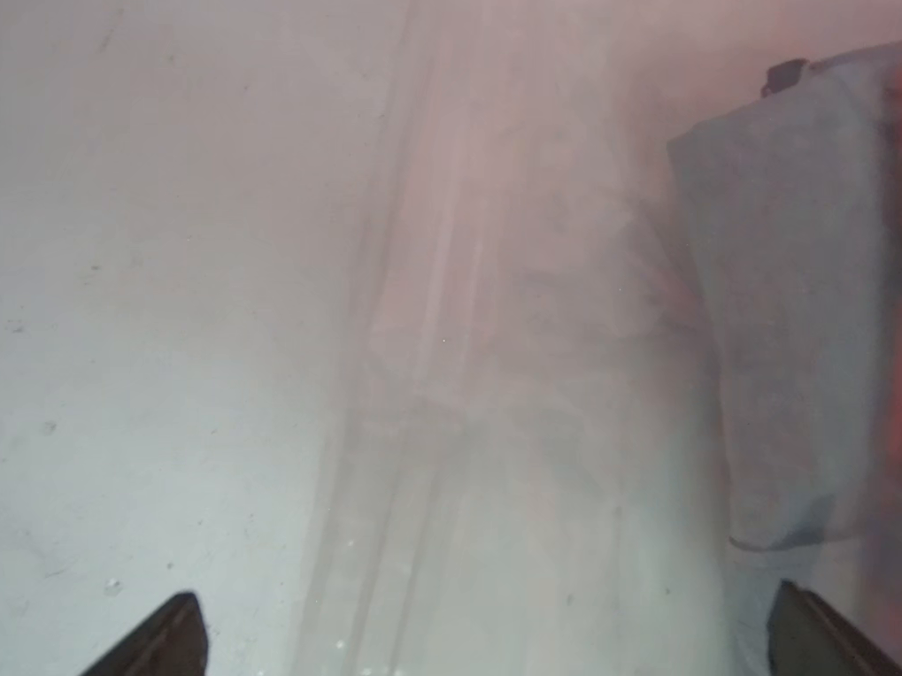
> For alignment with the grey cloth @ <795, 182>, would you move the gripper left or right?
right
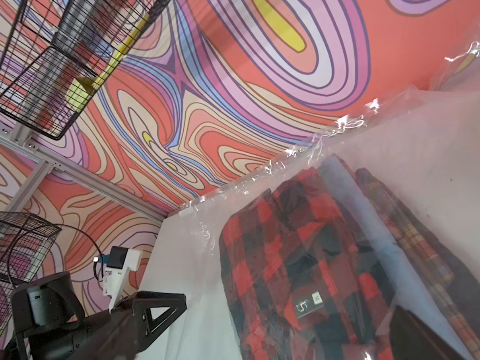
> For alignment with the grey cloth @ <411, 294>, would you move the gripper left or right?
right
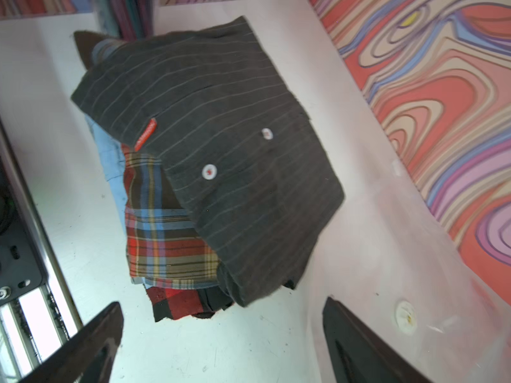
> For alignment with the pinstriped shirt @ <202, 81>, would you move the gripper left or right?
left
